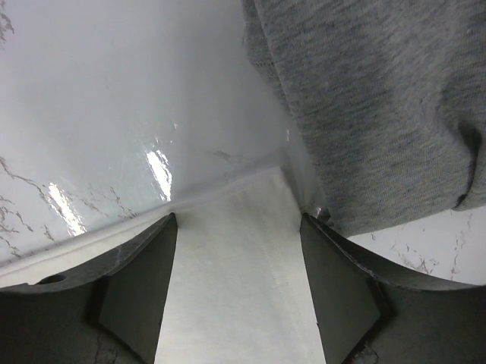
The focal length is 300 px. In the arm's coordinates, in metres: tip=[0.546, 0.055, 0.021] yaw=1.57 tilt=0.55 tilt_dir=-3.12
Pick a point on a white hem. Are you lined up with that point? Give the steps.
White hem: at (236, 250)
Going straight down, the gripper lands at: (238, 219)
Offset right in the picture ≈ -0.001 m
Offset up in the picture ≈ -0.020 m
Picture right, in the arm's axes = (cos(yaw), sin(yaw)) = (cos(1.57), sin(1.57)) = (0.001, 1.000)
Picture up, in the arm's axes = (-sin(yaw), cos(yaw)) = (-1.000, 0.001)
Move = offset right · picture right + offset up · picture up = -0.001 · (0.001, 1.000) + (-0.020) · (-1.000, 0.001) = (0.020, -0.001) m
Target = tip + move = (0.546, 0.055) + (0.020, -0.001) = (0.566, 0.054) m
Distance to move = √(0.020² + (-0.001)²) = 0.02002 m
Lined up (within 0.02 m)? 0.02002 ≥ 0.02, so no
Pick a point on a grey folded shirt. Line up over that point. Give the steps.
Grey folded shirt: at (380, 98)
Going straight down, the gripper lands at: (238, 219)
Offset right in the picture ≈ 0.046 m
Offset up in the picture ≈ 0.062 m
Picture right, in the arm's axes = (cos(yaw), sin(yaw)) = (cos(1.57), sin(1.57)) = (0.001, 1.000)
Picture up, in the arm's axes = (-sin(yaw), cos(yaw)) = (-1.000, 0.001)
Move = offset right · picture right + offset up · picture up = 0.046 · (0.001, 1.000) + 0.062 · (-1.000, 0.001) = (-0.062, 0.046) m
Target = tip + move = (0.546, 0.055) + (-0.062, 0.046) = (0.484, 0.101) m
Distance to move = √((-0.062)² + 0.046²) = 0.077 m
Lined up already (within 0.02 m)? 0.077 ≥ 0.02, so no
